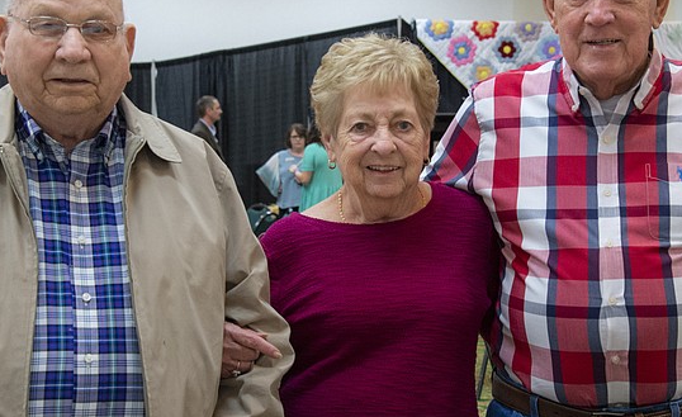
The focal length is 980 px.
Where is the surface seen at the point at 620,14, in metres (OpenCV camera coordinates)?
(0.52, -0.36, 1.80)

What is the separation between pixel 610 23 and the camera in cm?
180

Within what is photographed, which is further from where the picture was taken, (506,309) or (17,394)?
(506,309)

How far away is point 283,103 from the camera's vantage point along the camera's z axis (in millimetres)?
11139

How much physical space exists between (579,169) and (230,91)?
9.99 metres

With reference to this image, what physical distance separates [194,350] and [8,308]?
1.02ft

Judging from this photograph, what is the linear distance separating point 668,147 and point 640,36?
21cm

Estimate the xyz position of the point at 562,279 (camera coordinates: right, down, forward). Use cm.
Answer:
(41, 13, 183)

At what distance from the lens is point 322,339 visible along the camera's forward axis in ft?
6.24

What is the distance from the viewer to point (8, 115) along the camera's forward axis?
168cm

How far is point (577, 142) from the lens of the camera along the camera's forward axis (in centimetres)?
188

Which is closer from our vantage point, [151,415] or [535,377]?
[151,415]

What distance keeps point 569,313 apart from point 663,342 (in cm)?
17

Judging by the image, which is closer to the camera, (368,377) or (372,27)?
(368,377)

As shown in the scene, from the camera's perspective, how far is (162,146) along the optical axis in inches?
69.7

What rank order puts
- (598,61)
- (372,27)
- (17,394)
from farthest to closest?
(372,27), (598,61), (17,394)

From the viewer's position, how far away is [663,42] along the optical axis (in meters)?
10.8

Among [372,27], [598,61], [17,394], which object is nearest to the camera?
[17,394]

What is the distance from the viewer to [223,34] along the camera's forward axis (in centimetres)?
1226

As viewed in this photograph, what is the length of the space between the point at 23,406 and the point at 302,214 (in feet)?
2.36

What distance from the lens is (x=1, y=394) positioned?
1.53 metres

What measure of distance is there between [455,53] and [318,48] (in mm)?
1557

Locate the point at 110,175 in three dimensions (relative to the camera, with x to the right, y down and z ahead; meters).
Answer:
(-0.41, -0.06, 1.74)
